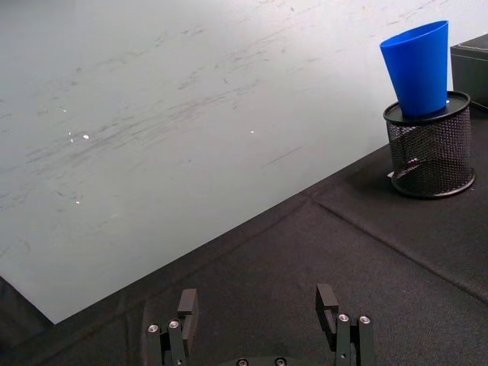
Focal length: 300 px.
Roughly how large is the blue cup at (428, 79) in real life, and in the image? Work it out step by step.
Physical size ≈ 9.5 cm
Opposite edges: (412, 29), (438, 109)
Apparent size = √((438 − 412)² + (109 − 29)²) = 84 px
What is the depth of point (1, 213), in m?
0.607
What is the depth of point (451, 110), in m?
0.310
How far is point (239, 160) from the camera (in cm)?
72.3
